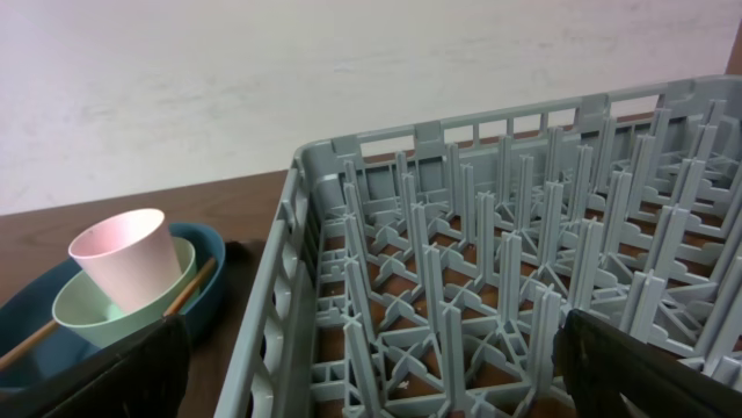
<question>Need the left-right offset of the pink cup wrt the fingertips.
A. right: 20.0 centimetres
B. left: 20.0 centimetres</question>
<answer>B. left: 20.0 centimetres</answer>
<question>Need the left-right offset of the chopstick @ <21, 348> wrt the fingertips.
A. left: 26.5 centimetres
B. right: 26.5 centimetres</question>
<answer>A. left: 26.5 centimetres</answer>
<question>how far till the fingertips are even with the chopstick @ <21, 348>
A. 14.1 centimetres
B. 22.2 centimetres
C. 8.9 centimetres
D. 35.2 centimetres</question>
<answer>A. 14.1 centimetres</answer>
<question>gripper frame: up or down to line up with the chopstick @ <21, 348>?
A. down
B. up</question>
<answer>A. down</answer>
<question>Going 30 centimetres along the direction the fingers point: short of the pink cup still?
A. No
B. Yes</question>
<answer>A. No</answer>
